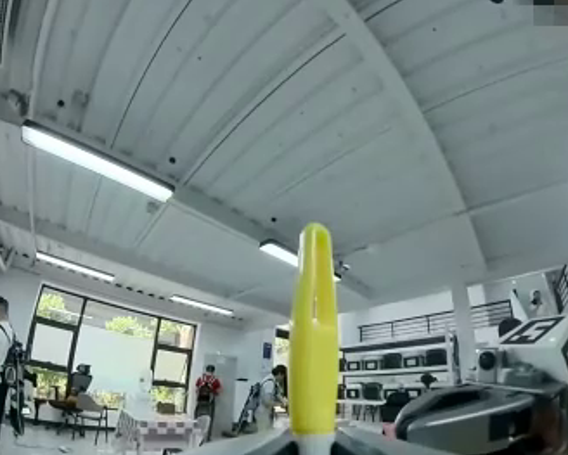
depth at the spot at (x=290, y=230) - 3.1 metres
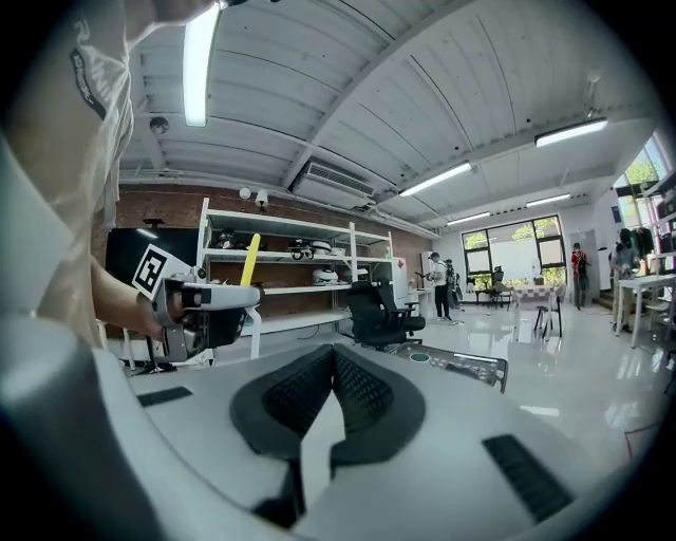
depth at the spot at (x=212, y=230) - 1.8 metres
